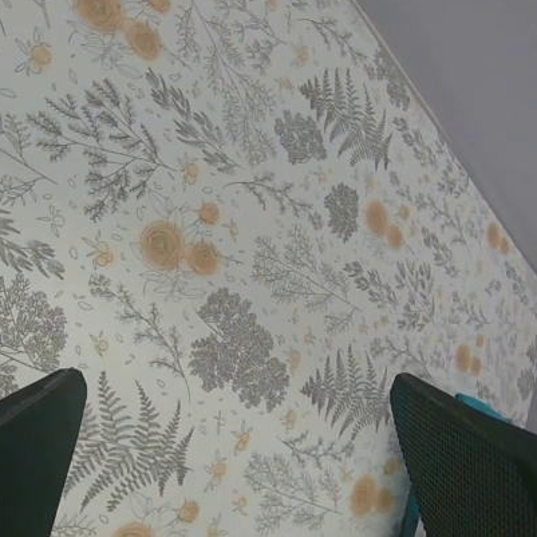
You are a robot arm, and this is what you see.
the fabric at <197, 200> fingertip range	12 in.
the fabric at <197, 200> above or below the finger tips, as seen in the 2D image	Above.
